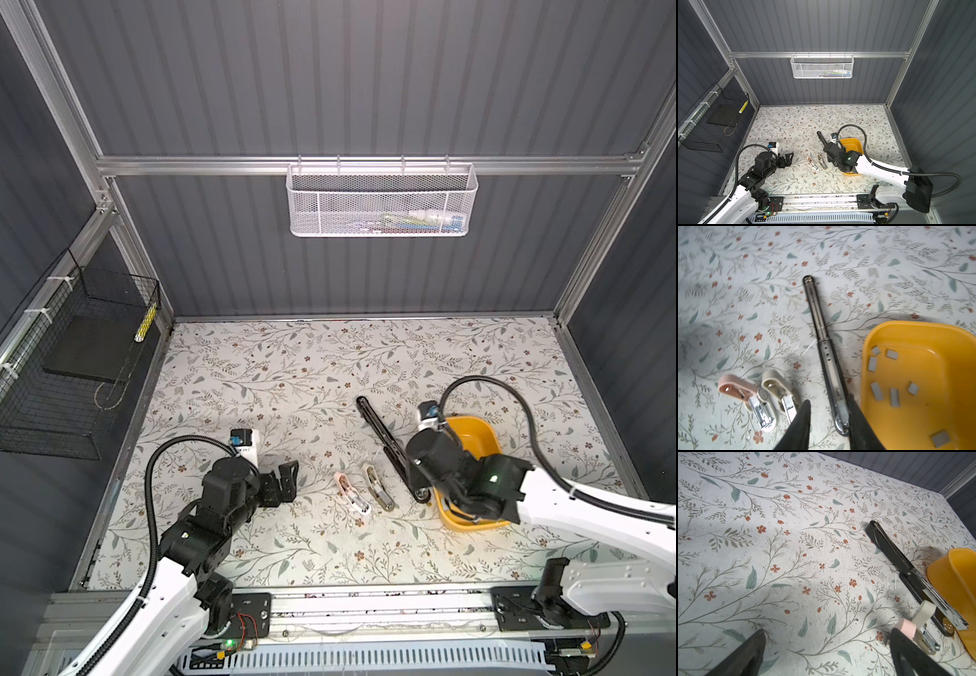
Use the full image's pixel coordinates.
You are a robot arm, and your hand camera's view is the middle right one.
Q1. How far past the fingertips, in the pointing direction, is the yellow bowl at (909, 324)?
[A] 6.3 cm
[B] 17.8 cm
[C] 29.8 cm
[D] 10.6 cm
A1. D

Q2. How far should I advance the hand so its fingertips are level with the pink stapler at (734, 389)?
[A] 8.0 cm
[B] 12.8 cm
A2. A

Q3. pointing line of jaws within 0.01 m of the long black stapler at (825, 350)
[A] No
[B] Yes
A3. A

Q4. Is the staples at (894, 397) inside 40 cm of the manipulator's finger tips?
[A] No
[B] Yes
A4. B

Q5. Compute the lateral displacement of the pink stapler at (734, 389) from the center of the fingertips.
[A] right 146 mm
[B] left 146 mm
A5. B

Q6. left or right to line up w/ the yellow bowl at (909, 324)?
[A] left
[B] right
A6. B

